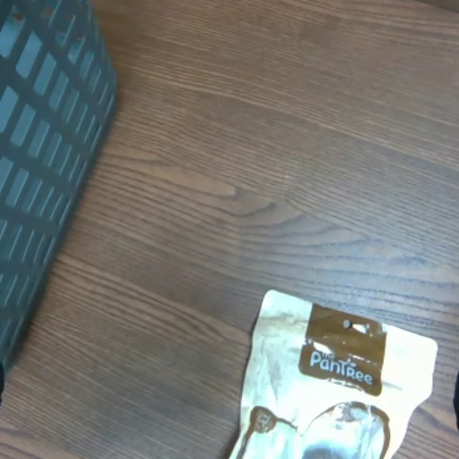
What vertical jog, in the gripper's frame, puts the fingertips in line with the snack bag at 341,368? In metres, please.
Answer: 0.199 meters down.
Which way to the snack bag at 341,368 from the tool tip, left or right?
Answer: Right.
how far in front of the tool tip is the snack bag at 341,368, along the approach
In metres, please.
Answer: Approx. 0.201 meters.
